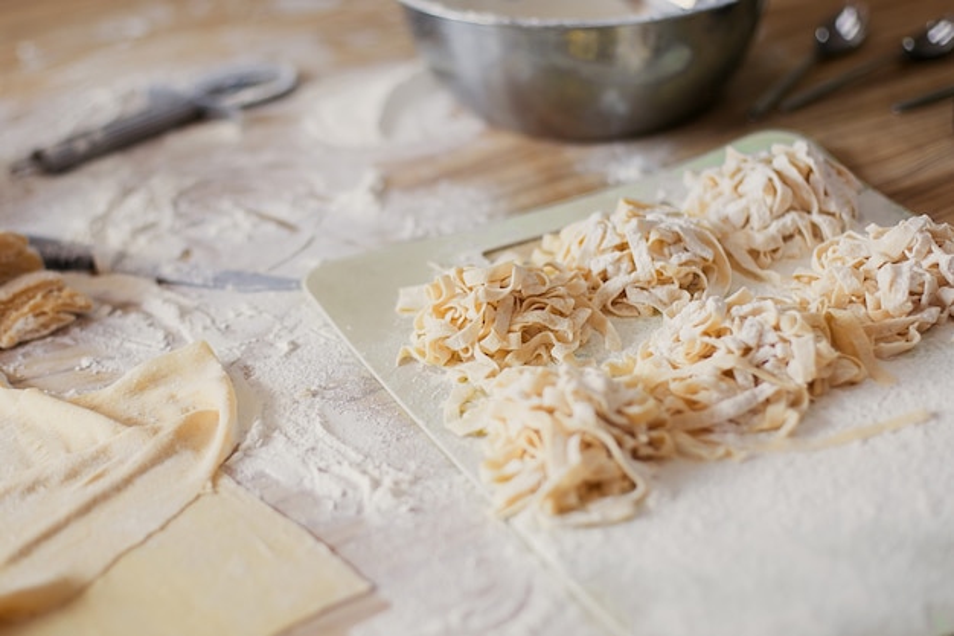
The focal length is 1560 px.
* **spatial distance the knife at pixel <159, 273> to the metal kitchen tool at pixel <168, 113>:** 19.7 centimetres
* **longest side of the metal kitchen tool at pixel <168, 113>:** 20.4 centimetres
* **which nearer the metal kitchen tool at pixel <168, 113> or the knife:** The knife
